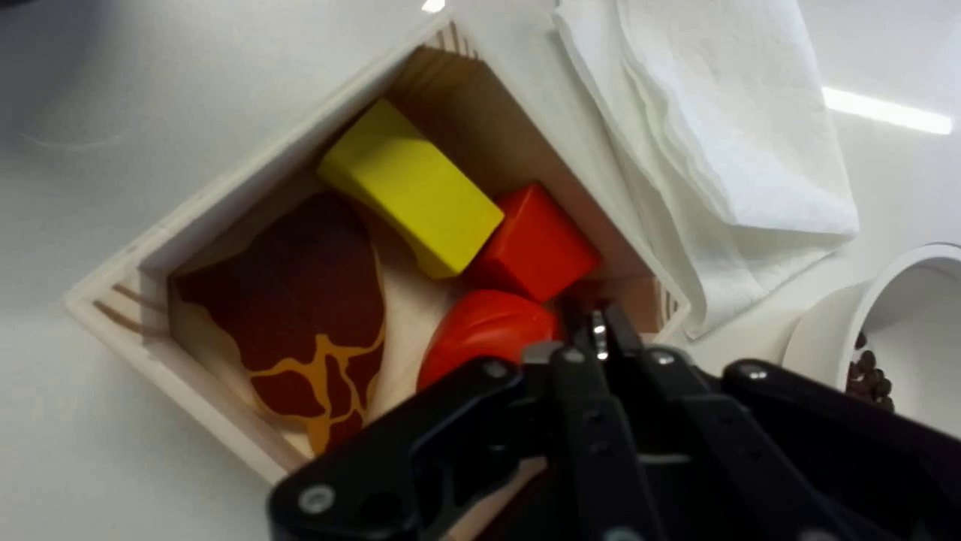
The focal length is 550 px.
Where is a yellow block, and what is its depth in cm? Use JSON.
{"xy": [385, 166], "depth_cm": 18.5}
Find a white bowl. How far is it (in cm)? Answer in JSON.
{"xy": [902, 306], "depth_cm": 31.1}
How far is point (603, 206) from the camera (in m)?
0.186
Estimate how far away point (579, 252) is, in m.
0.201
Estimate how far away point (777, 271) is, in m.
0.294
